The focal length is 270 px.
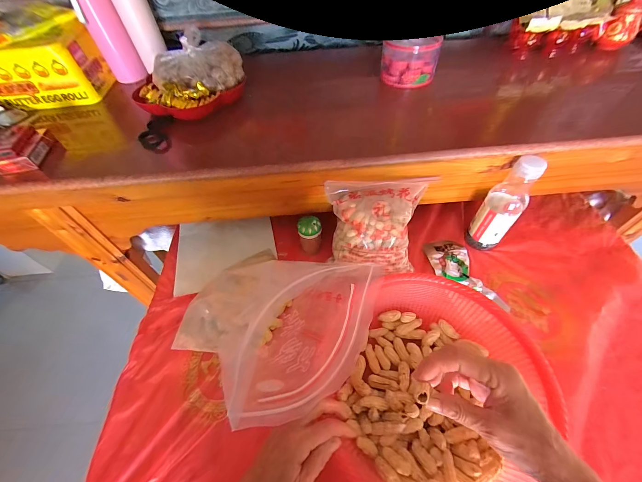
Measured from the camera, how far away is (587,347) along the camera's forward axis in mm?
433

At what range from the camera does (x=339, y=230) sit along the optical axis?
1.612 ft

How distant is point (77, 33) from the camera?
1.720ft

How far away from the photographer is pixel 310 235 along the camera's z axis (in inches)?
20.75

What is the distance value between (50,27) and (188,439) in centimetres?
75.3

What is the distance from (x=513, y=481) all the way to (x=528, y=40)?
31.80 inches

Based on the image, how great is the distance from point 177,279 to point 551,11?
0.996 meters

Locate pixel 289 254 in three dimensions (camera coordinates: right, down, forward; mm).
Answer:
(-65, 29, 574)

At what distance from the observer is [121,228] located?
0.584 meters

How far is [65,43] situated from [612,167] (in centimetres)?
101.0

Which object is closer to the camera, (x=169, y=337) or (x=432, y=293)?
(x=432, y=293)

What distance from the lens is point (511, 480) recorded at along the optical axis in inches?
12.12

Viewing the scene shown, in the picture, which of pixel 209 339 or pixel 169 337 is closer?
pixel 209 339

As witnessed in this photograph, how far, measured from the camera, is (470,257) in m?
0.555

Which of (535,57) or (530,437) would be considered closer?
(530,437)

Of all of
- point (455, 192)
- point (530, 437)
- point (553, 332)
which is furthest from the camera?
point (455, 192)

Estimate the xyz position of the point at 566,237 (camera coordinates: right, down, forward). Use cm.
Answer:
(50.5, -0.8, 56.2)

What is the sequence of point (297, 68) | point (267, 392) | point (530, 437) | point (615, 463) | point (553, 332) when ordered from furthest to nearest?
point (297, 68)
point (553, 332)
point (615, 463)
point (267, 392)
point (530, 437)

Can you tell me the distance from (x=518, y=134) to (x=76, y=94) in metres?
1.333

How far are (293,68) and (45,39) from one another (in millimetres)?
538

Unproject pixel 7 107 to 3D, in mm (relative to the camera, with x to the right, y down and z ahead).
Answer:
(-614, -261, 534)

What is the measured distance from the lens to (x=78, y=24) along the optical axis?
0.524m

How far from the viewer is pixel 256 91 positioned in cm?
80.8
